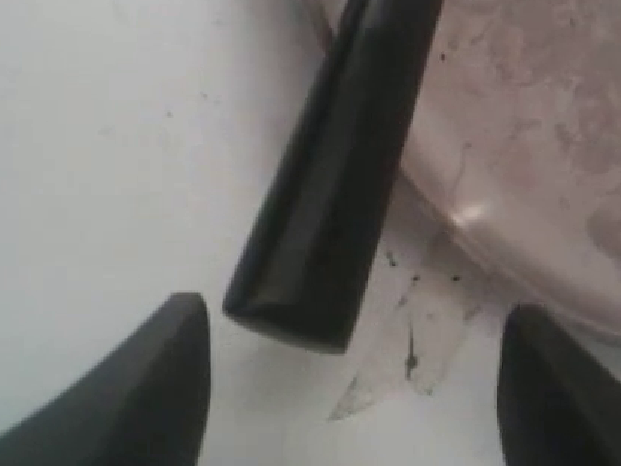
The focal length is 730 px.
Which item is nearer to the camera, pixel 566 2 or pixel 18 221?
pixel 18 221

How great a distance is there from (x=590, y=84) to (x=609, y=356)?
0.239ft

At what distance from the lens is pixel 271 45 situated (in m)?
0.166

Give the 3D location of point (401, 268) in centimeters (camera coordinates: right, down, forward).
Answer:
(2.1, 0.8, 17.1)

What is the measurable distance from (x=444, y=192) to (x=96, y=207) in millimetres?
77

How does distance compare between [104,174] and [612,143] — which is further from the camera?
[612,143]

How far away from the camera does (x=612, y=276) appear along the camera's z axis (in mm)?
184

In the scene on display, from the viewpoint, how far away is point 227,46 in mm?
163

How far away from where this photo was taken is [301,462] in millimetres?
158

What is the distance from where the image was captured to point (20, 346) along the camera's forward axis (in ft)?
0.475

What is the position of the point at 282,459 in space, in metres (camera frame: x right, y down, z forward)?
(-0.006, 0.047, 0.157)

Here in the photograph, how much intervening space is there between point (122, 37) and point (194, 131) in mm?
24

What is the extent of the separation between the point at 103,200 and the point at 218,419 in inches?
1.96

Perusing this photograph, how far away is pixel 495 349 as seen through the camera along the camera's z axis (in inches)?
6.96

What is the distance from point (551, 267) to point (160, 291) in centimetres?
9.3

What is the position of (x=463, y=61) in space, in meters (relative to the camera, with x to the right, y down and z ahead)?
(0.038, -0.043, 0.179)

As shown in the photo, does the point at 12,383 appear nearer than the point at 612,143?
Yes

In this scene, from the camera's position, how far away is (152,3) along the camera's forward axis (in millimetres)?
159

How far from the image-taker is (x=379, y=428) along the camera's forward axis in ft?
0.540

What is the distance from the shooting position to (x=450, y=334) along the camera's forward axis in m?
0.174

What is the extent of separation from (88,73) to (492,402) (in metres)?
0.116
